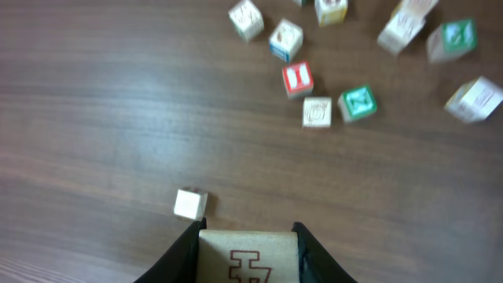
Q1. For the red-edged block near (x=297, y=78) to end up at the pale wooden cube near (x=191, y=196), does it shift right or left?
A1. left

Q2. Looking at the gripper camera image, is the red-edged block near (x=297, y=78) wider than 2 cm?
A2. Yes

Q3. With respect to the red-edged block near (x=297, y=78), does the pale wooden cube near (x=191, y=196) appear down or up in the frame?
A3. down

